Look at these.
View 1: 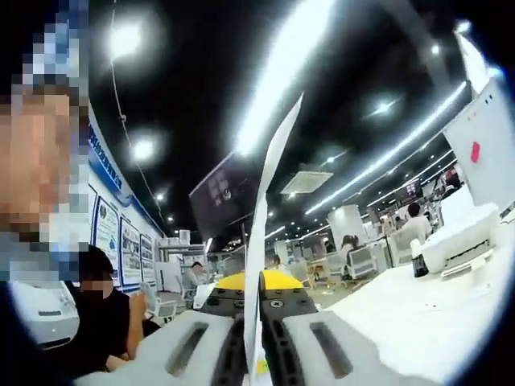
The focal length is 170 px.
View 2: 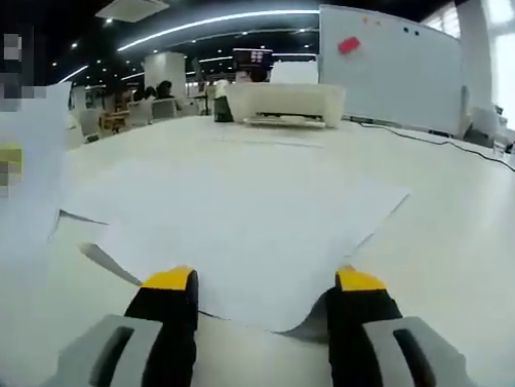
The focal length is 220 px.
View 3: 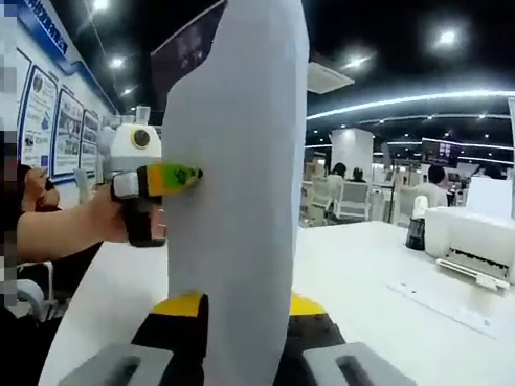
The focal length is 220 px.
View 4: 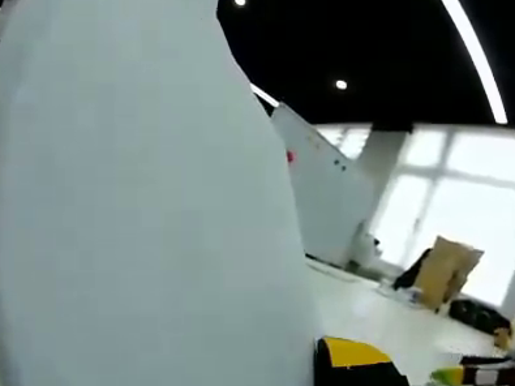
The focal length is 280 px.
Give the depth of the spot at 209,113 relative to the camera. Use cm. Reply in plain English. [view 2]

The spot at 209,113 sits 360 cm from the camera.

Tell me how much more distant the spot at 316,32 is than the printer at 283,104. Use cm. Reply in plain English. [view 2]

The depth offset of the spot at 316,32 relative to the printer at 283,104 is 335 cm.

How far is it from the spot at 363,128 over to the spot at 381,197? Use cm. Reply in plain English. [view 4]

The actual distance between the spot at 363,128 and the spot at 381,197 is close to 132 cm.

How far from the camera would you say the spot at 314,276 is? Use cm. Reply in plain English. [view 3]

The spot at 314,276 appears at a camera distance of 43 cm.

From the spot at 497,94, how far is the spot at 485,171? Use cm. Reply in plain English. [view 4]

The distance of the spot at 497,94 from the spot at 485,171 is about 91 cm.

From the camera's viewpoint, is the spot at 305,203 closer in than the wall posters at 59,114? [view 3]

nope

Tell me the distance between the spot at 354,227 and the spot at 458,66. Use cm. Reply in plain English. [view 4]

distance from the spot at 354,227 to the spot at 458,66 is roughly 208 cm

